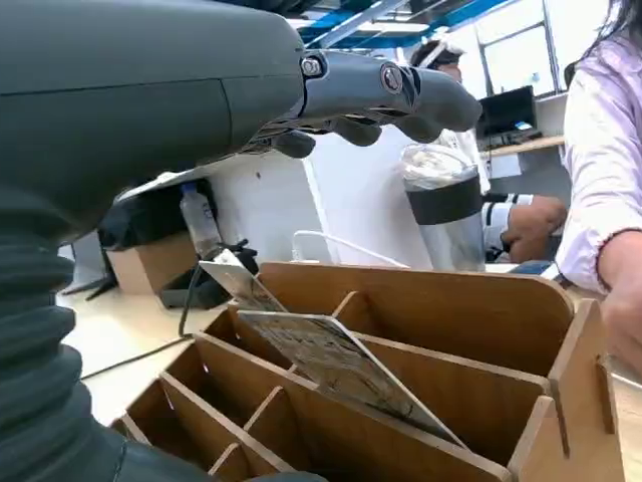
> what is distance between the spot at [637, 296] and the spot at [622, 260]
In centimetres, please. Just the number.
6.9
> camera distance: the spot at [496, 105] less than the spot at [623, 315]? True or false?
false
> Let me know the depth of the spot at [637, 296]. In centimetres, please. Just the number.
24.8
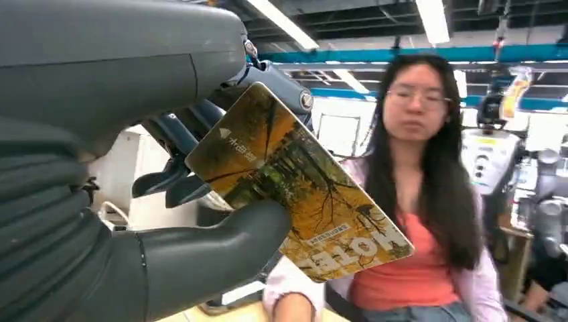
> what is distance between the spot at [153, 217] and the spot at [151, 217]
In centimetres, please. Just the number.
0.3
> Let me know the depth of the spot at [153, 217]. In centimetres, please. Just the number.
48.0
